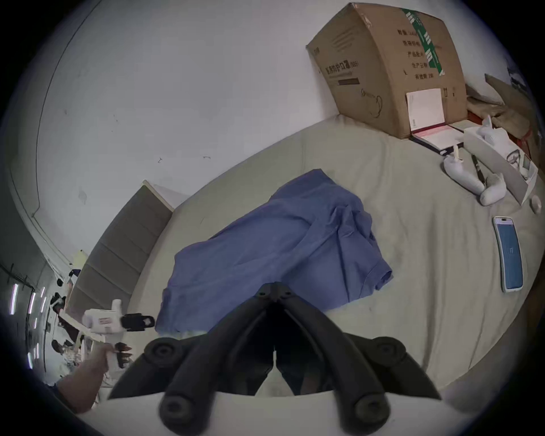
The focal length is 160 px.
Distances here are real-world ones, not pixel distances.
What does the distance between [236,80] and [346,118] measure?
2.218 feet

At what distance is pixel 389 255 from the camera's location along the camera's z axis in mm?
221

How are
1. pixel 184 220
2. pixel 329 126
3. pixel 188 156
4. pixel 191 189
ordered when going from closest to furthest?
pixel 329 126
pixel 184 220
pixel 188 156
pixel 191 189

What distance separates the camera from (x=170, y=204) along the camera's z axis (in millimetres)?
1241

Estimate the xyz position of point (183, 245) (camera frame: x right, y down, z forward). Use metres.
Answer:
(-0.396, 0.122, 0.641)

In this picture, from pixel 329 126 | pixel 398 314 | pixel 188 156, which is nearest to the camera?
pixel 398 314

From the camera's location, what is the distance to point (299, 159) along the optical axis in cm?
62.3

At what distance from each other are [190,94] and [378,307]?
1237mm

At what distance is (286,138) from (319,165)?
513 mm

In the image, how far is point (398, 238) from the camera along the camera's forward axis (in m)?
0.23

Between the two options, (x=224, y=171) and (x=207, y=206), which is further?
(x=224, y=171)

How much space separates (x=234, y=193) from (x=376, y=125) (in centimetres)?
69.6

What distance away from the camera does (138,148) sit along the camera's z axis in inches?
34.62

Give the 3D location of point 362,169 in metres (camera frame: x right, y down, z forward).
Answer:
(0.253, -0.136, 0.392)

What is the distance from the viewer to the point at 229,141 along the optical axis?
37.80 inches

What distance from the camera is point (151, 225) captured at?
3.233 feet

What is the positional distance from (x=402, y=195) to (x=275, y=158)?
0.60 metres

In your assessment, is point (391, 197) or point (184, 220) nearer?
point (391, 197)

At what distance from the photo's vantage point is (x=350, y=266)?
8.17 inches

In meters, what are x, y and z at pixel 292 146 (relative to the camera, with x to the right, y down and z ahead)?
(0.103, -0.368, 0.769)

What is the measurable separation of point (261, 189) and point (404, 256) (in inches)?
19.72

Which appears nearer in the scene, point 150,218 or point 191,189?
point 150,218

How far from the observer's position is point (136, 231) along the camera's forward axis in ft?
2.77
